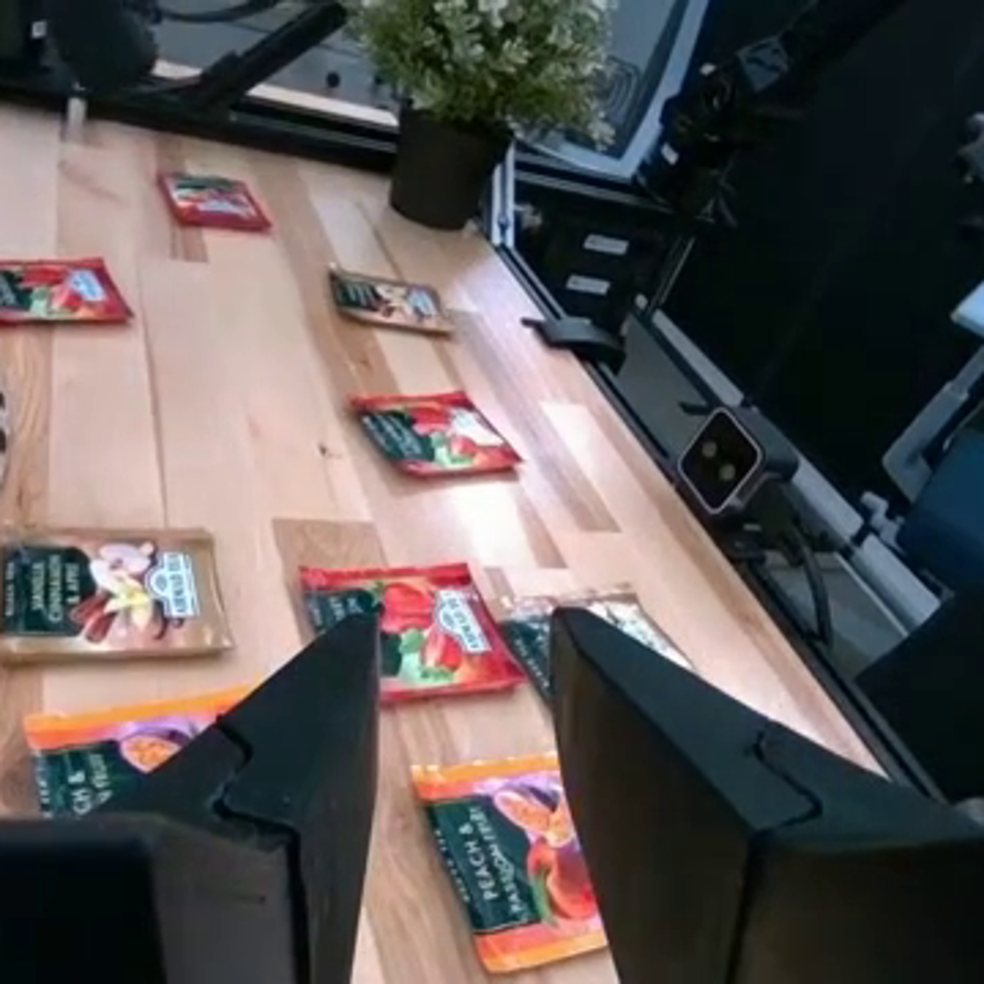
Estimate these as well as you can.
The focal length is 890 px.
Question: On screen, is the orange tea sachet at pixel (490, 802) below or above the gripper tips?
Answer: Below.

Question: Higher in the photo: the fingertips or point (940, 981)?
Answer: The fingertips.

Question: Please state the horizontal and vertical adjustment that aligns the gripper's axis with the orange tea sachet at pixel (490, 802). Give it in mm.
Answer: 22 millimetres to the right; 136 millimetres down.

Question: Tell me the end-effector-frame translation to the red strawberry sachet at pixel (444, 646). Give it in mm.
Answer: 9 millimetres to the right; 112 millimetres down; 201 millimetres forward.

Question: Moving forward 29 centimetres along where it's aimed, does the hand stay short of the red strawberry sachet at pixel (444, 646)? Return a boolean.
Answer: False

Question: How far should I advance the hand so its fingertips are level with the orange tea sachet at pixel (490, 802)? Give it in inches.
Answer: About 5.6 inches.

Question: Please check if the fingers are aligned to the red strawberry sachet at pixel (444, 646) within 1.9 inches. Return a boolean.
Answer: False

